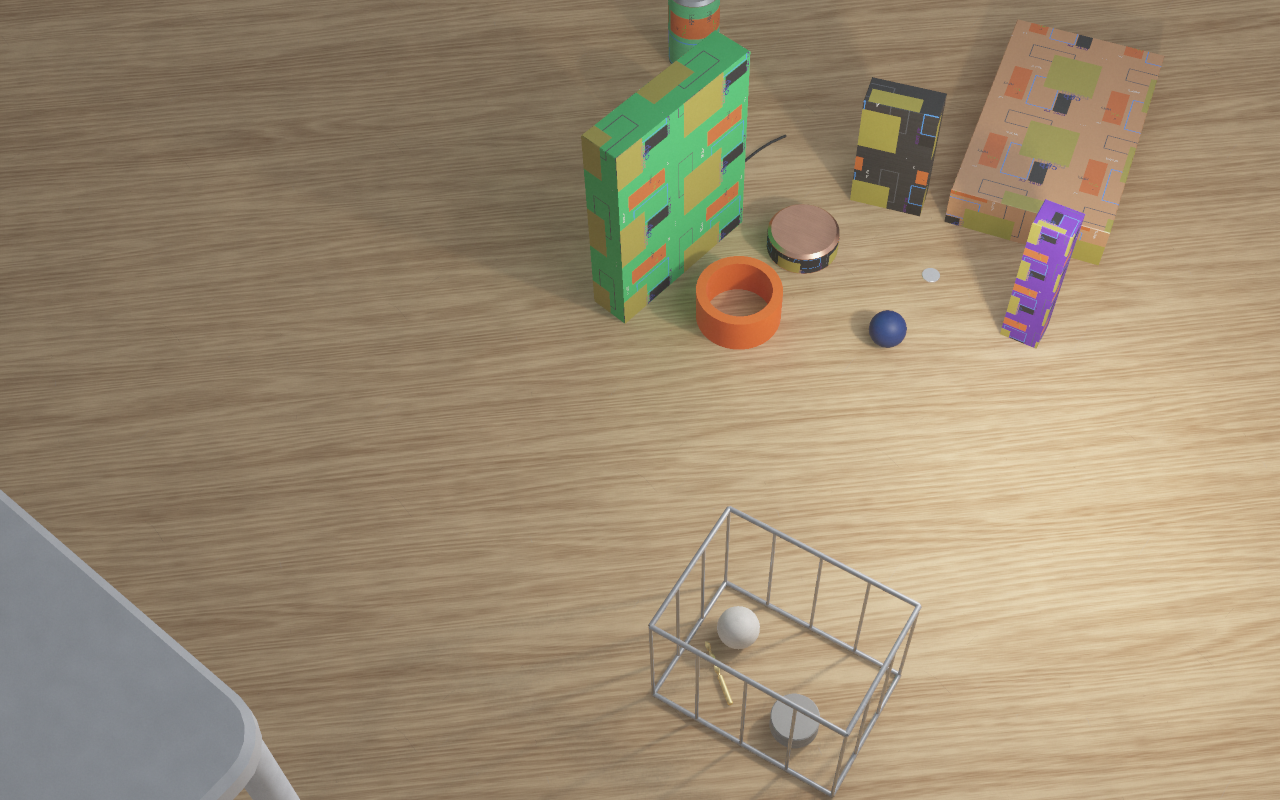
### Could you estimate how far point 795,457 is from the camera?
Estimated at 166 cm.

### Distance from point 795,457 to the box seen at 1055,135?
Around 53 cm.

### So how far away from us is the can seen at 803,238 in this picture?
Roughly 178 cm.

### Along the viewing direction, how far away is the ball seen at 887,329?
Somewhere near 170 cm.

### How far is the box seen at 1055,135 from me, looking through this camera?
I'd say 183 cm.

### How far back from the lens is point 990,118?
About 185 cm.

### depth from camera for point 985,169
Maybe 180 cm.

